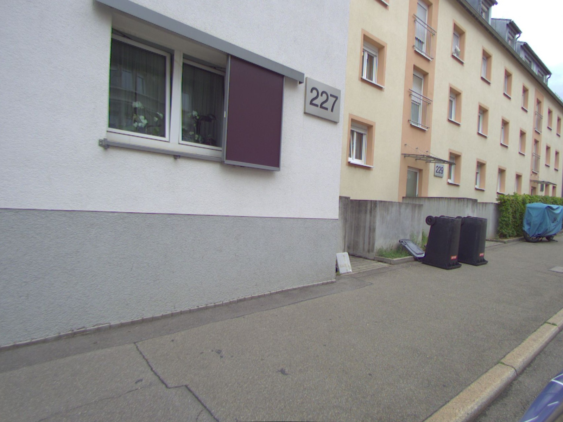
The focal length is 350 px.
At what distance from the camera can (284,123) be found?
16.0ft

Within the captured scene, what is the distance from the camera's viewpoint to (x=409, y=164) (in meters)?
12.8

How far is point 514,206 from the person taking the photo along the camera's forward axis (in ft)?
39.8

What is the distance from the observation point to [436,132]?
13840mm

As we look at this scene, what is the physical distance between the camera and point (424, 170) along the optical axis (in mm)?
13451

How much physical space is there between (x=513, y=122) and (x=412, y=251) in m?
16.7

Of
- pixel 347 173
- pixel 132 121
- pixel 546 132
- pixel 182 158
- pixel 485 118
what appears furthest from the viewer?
pixel 546 132

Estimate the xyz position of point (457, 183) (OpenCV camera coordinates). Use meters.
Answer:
(7.78, -1.17, 15.38)

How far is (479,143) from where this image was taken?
16.6 metres

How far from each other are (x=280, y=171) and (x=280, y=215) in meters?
0.58

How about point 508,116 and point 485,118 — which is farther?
point 508,116

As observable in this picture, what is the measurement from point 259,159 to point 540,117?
1049 inches

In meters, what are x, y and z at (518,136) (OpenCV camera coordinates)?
(13.80, -4.19, 20.27)

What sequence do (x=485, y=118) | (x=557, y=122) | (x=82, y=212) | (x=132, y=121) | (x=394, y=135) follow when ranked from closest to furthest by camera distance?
(x=82, y=212)
(x=132, y=121)
(x=394, y=135)
(x=485, y=118)
(x=557, y=122)

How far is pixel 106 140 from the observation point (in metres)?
3.38

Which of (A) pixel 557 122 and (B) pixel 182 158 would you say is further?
(A) pixel 557 122

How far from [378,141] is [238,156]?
8152mm

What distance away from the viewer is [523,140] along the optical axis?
2171 centimetres

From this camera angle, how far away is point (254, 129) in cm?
440

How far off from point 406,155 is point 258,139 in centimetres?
950

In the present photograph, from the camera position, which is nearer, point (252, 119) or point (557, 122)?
point (252, 119)

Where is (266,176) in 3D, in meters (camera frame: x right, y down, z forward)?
(-0.21, -0.45, 4.71)

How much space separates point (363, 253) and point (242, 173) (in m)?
4.26
